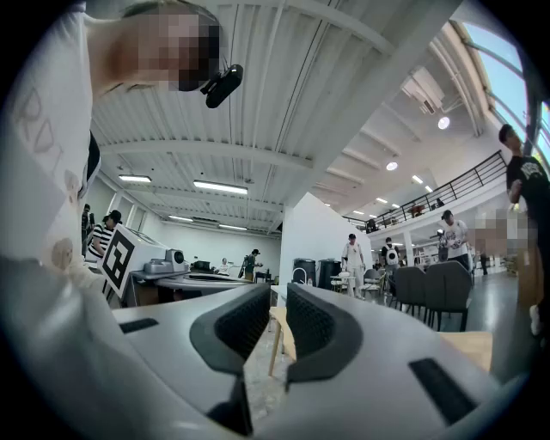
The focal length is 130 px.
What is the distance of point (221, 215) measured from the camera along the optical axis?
15.700ft

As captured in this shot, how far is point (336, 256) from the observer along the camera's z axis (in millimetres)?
3932

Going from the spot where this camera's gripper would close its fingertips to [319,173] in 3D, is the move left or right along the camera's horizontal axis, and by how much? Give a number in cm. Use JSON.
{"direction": "right", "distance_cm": 71.5}

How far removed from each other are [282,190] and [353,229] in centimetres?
347.8

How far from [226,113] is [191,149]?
2.929 feet

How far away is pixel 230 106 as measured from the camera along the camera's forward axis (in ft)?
4.217

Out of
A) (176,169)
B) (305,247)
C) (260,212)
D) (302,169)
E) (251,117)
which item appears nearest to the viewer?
(251,117)

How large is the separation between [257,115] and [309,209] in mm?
3144

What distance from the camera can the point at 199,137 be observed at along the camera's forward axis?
1706 mm

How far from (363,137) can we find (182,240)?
8.571 m

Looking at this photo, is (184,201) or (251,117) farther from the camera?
(184,201)

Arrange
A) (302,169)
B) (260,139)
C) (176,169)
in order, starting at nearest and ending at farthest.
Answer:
(260,139), (302,169), (176,169)

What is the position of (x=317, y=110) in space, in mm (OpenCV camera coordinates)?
(506, -1377, 1306)

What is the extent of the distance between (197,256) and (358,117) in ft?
19.601

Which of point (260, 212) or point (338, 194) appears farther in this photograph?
point (338, 194)

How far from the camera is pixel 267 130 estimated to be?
5.388 ft

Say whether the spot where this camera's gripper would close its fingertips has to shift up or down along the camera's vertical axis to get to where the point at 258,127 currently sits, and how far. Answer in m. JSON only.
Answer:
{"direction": "up", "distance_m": 1.366}

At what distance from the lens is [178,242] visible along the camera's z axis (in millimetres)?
4491

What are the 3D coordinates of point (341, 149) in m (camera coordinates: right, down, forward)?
(0.859, -0.935, 1.507)

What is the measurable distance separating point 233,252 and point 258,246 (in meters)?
1.065

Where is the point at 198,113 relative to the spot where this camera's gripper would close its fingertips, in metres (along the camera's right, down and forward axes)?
(-1.065, -1.521, 1.211)

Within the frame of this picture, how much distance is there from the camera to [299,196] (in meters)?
2.855

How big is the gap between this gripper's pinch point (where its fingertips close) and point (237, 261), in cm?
542.4

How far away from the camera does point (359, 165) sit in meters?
5.666

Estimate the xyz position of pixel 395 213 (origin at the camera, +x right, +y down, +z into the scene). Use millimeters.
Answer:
(5607, -303, 4880)

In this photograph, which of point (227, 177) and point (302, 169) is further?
point (227, 177)

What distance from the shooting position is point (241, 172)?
2.565 metres
